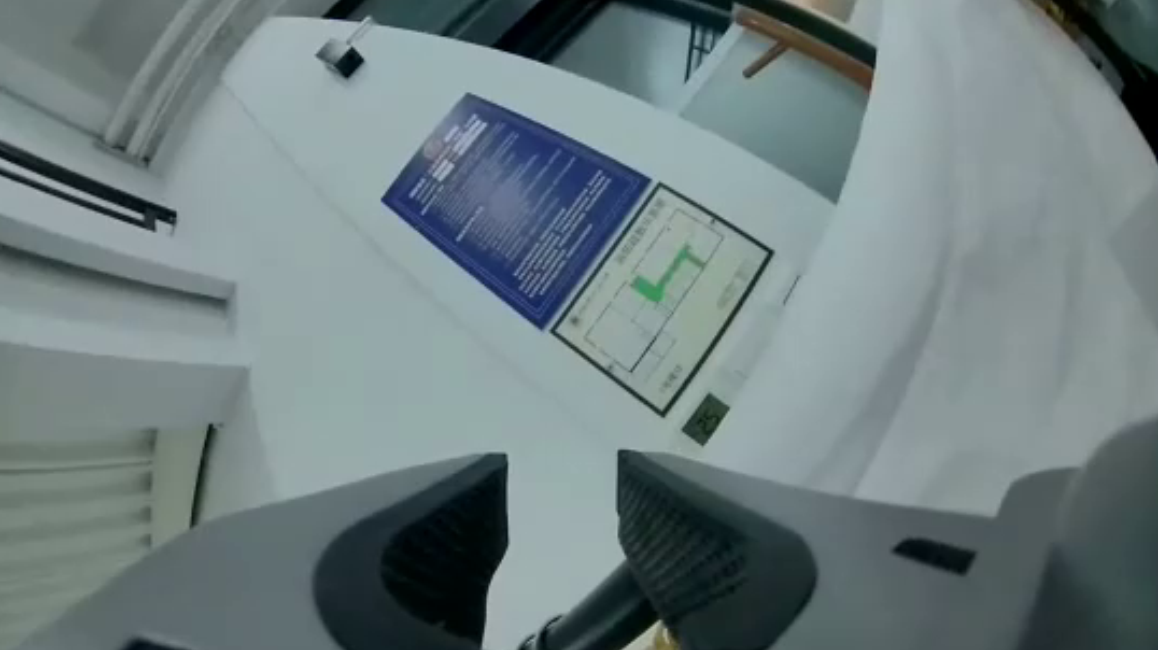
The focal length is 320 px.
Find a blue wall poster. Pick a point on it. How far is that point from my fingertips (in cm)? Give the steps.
Where the fingertips would meet: pixel (589, 446), depth ≈ 11.0 cm
Blue wall poster: pixel (515, 199), depth ≈ 54.6 cm
Ahead = object depth − fingertip depth = 54.6 − 11.0 = 43.6 cm
Right of the fingertips ≈ -9.6 cm
Down from the fingertips ≈ -22.2 cm
Distance = √(ahead² + right² + down²) = √(43.6² + (-9.6)² + (-22.2)²) = 49.9 cm
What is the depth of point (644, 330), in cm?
46.5
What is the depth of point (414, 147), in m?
0.630
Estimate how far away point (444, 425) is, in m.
0.514
